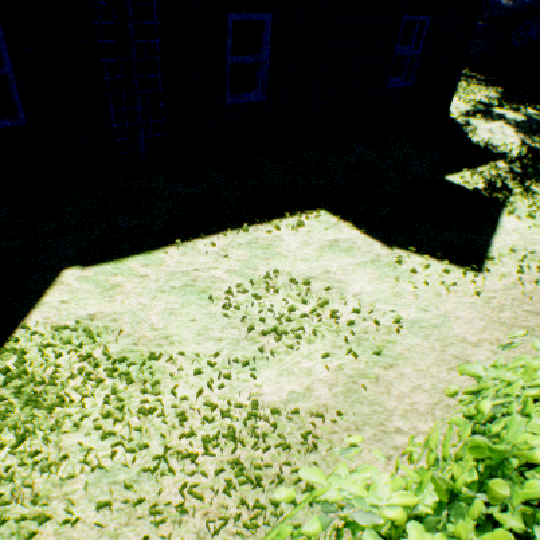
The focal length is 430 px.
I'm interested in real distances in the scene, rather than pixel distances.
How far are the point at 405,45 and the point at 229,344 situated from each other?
35.0 ft

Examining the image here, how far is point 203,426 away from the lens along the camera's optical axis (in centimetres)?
390

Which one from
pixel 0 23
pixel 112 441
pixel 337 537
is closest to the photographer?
pixel 337 537

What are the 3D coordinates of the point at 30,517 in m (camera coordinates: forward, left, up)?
(2.99, 1.83, -1.89)

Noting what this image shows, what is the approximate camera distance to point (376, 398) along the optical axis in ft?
14.5

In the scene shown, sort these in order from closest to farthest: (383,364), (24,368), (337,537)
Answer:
1. (337,537)
2. (24,368)
3. (383,364)

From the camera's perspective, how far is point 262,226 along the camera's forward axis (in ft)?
24.2

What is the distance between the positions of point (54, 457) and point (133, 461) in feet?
2.27

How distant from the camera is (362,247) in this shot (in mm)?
7095

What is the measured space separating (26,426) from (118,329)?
1511 millimetres

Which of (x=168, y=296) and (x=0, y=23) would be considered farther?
(x=0, y=23)

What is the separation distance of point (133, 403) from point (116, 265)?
252 cm

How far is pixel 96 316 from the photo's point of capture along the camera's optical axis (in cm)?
506

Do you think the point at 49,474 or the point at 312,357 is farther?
the point at 312,357

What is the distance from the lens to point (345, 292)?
19.7 feet

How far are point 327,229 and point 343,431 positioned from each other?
4095 millimetres

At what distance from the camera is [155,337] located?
4.86 metres

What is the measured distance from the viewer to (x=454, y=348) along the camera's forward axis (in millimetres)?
5218

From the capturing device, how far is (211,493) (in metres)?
3.36

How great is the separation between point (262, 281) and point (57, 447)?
11.0ft

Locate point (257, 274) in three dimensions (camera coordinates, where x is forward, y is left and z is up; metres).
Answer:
(6.15, 0.20, -0.11)

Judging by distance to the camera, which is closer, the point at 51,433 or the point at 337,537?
the point at 337,537

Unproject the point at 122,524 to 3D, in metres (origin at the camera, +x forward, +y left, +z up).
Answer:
(3.07, 1.14, -1.98)
